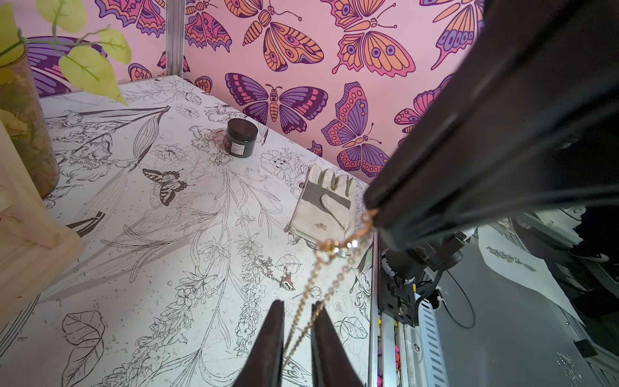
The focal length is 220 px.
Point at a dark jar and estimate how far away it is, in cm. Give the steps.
Location: (241, 132)
Edges: (236, 156), (244, 119)
Span in the image = sqrt((244 - 236)**2 + (156 - 119)**2) = 38 px
Real span ~ 8.5 cm
Distance = focal length * real span / span in the image = 220 * 8.5 / 38 = 49.2 cm
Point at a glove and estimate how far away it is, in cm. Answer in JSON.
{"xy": [323, 218], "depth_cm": 46.9}
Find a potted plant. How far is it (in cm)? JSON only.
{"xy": [84, 65], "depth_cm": 22.5}
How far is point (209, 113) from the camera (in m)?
0.60
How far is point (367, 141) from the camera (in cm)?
64.0
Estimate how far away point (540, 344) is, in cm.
45.4
